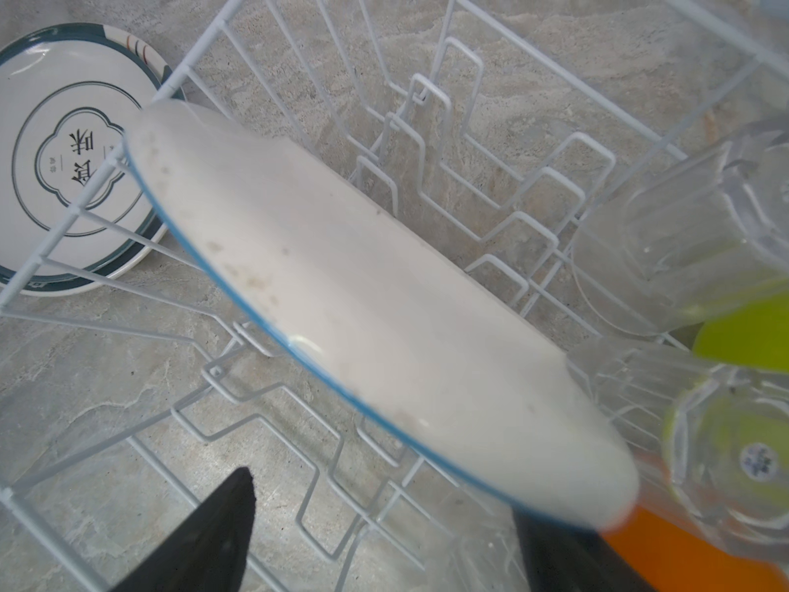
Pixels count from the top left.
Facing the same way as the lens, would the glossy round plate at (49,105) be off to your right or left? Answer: left
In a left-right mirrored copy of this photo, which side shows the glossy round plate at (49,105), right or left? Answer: right
